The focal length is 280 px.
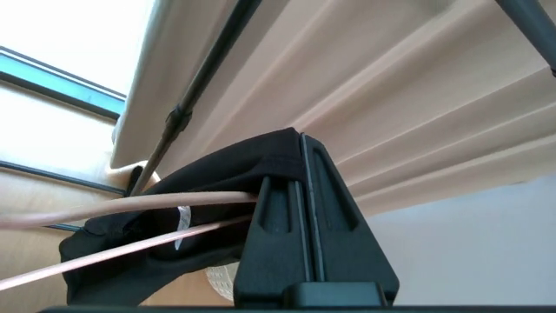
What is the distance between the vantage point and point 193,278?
43.85 inches

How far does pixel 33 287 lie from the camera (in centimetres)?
84.7

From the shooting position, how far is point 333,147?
33.14 inches
